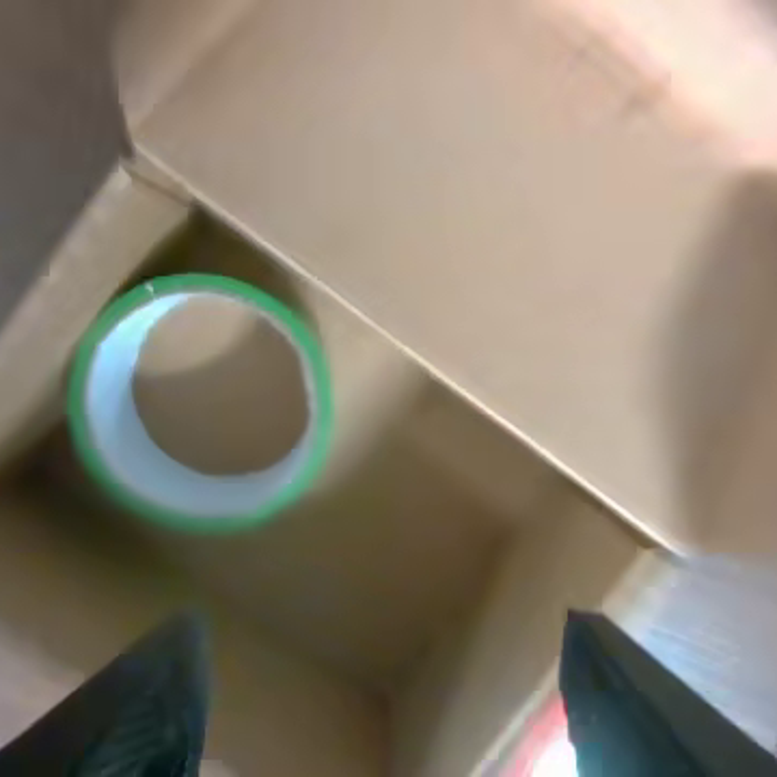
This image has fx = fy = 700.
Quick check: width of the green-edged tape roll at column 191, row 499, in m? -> 0.095 m
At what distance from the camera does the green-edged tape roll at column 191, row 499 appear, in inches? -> 11.0 in
